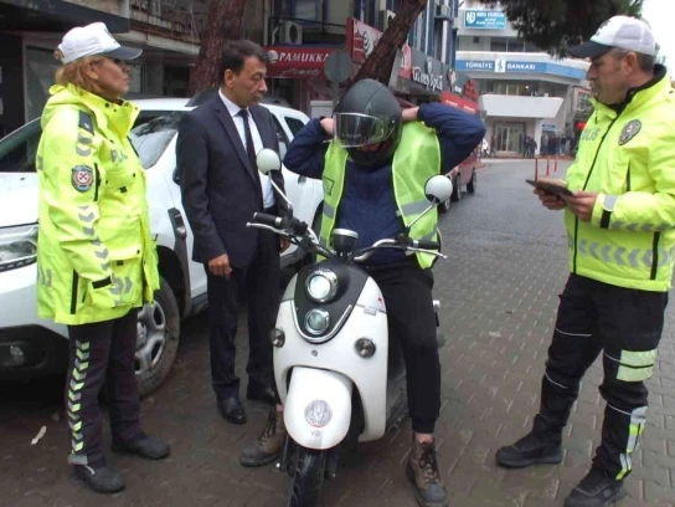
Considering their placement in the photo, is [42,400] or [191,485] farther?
[42,400]

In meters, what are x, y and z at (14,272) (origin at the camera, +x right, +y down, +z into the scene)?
(-1.53, 0.09, 3.44)

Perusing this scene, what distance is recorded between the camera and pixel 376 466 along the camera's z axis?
11.6 ft

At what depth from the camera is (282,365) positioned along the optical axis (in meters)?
3.04

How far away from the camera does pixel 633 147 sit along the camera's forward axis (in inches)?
112

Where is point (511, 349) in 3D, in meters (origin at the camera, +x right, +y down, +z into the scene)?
(1.33, 0.73, 5.46)

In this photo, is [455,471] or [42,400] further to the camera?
[42,400]

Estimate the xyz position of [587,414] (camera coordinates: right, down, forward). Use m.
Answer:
(1.49, 0.96, 4.26)

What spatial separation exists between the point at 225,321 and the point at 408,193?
1.36 metres

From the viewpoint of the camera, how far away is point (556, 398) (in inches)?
140

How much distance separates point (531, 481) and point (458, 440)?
52cm

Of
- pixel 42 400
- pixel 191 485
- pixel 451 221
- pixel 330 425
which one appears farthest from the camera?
pixel 451 221

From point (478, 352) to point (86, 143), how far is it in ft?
11.1

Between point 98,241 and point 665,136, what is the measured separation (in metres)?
2.31

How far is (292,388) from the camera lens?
293cm

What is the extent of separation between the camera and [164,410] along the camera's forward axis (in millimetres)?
4164

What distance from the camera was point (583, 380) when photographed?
15.9ft

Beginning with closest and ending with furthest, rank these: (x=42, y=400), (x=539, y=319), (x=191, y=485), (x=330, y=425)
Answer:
(x=330, y=425) < (x=191, y=485) < (x=42, y=400) < (x=539, y=319)

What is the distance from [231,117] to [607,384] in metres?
2.28

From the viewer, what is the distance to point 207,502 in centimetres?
319

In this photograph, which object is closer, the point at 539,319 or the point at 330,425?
the point at 330,425

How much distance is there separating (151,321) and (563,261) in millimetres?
6684

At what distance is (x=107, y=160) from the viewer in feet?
10.2
